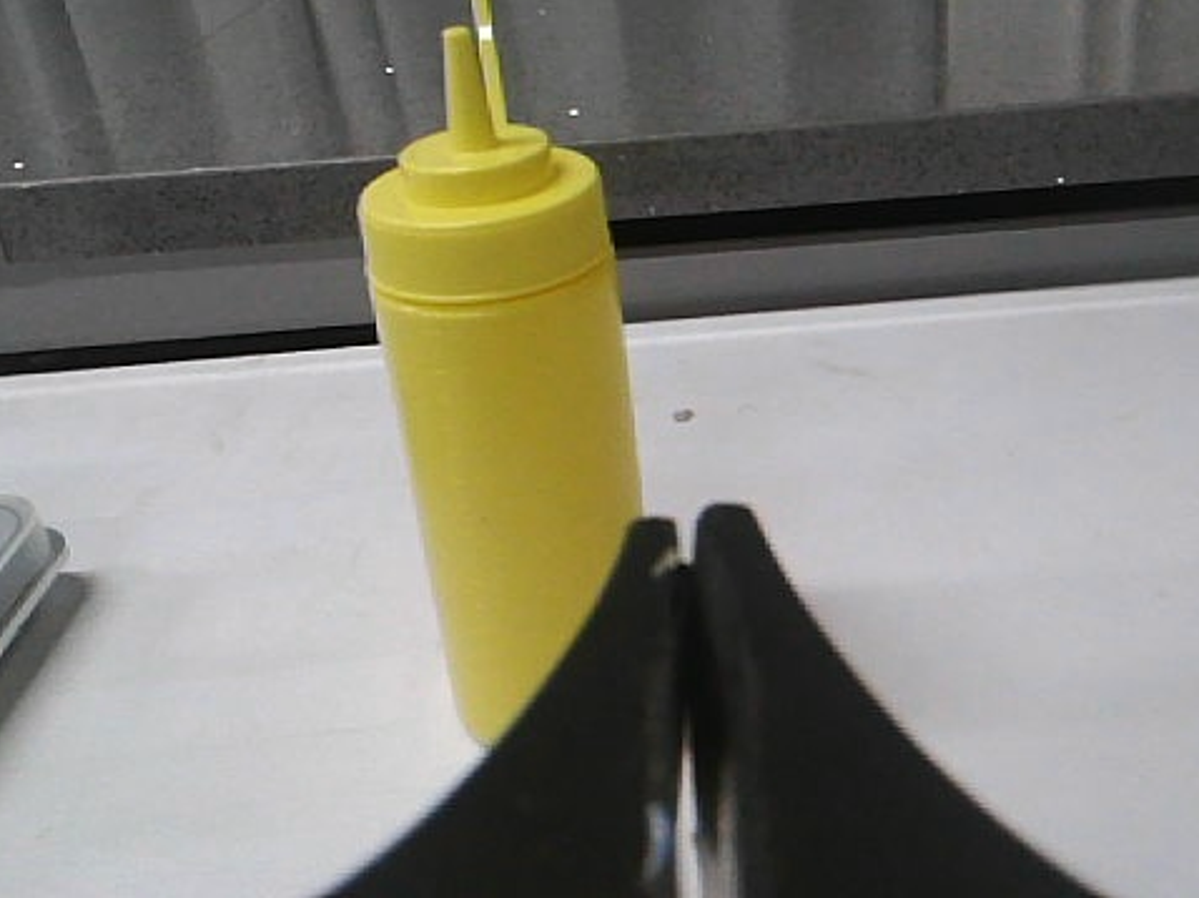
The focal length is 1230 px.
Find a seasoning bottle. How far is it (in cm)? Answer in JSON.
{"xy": [502, 422], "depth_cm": 30.6}
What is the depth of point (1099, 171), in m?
0.567
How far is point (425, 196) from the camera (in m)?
0.301
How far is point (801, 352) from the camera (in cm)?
56.1
